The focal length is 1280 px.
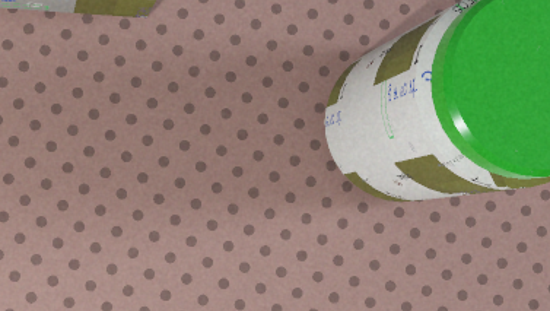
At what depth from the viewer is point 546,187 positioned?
52.8 centimetres

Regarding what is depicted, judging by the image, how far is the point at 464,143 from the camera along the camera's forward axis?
37.7cm

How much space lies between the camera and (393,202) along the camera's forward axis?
515 millimetres

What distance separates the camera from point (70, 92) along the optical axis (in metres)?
0.493

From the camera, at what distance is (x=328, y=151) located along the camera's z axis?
51.2 centimetres

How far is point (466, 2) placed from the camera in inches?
15.58

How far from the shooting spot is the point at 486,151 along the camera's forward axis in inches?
14.73
